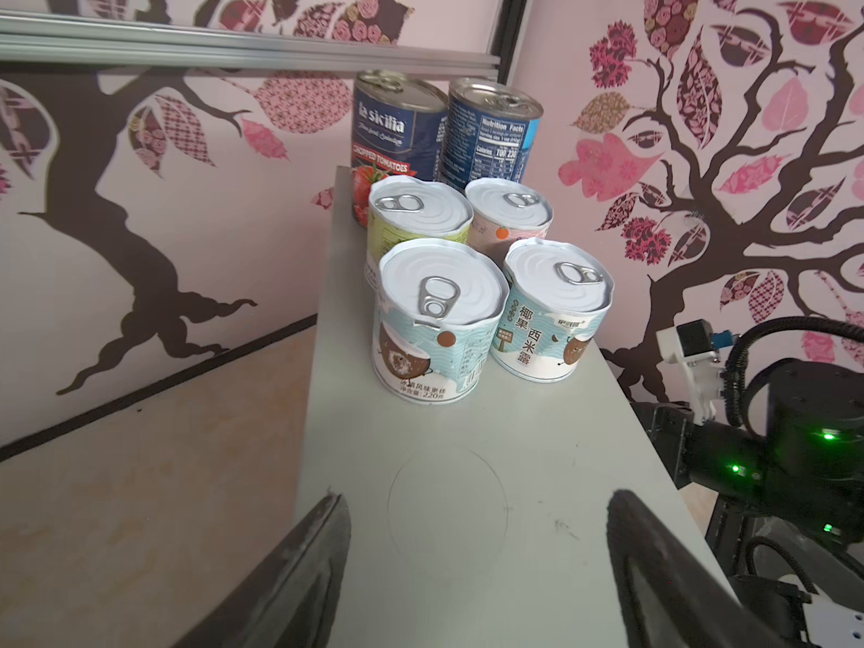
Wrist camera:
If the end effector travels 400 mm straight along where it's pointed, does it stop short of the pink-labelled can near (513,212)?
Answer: No.
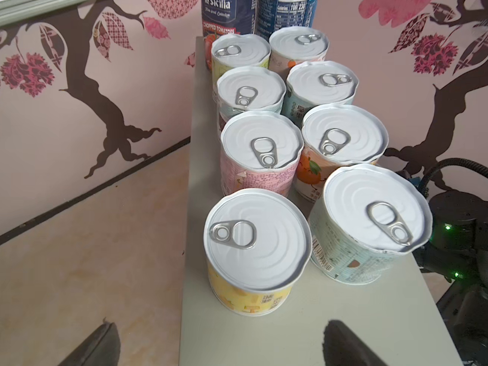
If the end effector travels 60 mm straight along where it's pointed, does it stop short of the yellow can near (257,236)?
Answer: Yes.
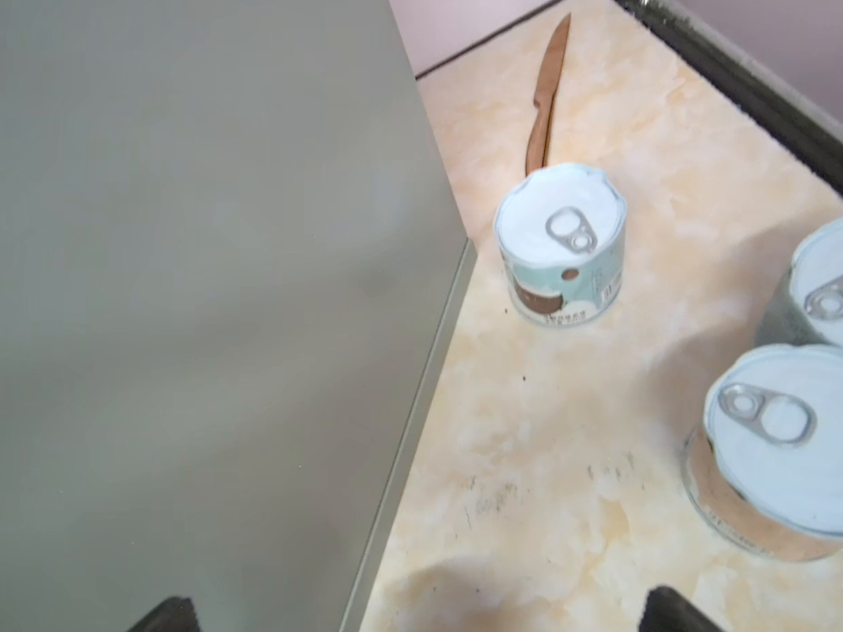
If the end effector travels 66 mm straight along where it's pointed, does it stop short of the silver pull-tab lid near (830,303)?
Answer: Yes.
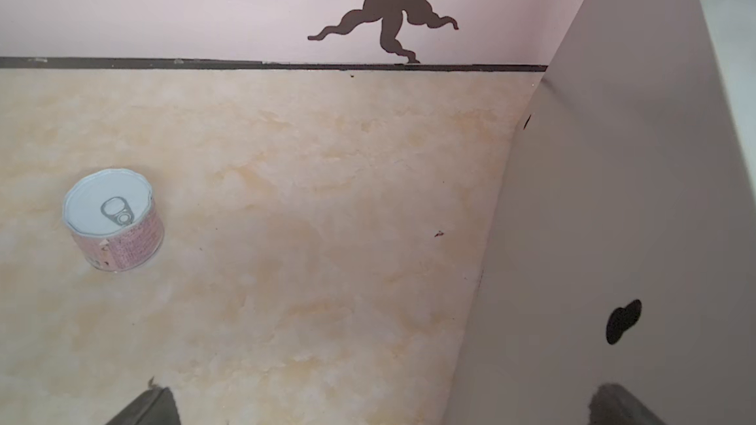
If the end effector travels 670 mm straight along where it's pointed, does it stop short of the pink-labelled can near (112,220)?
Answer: No.
